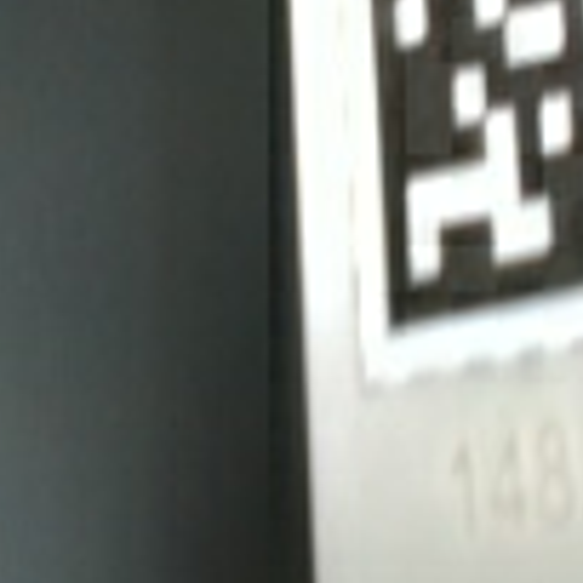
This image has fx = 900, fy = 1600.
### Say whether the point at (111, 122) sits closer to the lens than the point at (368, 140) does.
no

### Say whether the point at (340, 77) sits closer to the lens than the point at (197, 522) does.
yes

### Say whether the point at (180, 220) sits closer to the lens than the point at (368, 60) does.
no

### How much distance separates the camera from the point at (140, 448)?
roughly 12.0 cm

